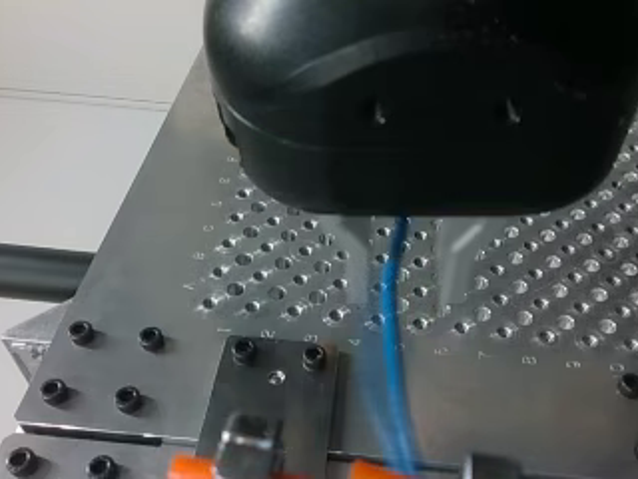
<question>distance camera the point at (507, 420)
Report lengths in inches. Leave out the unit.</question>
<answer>9.8</answer>
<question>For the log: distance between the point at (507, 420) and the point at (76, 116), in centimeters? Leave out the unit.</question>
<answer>154.6</answer>
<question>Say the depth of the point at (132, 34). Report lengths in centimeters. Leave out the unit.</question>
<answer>145.3</answer>
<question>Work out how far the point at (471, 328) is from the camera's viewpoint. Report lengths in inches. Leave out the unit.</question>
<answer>11.2</answer>
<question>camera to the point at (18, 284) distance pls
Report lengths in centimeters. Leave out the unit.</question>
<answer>34.4</answer>
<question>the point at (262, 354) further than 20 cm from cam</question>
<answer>Yes.</answer>
